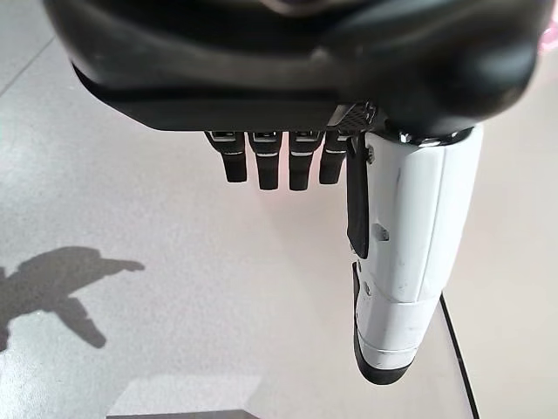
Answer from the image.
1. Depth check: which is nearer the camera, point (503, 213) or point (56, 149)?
point (56, 149)
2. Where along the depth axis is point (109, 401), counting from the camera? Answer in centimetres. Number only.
45.1
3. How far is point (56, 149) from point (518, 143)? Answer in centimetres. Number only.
156.6
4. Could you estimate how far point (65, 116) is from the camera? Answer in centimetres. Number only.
54.3
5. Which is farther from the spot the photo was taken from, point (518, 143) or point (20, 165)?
point (518, 143)
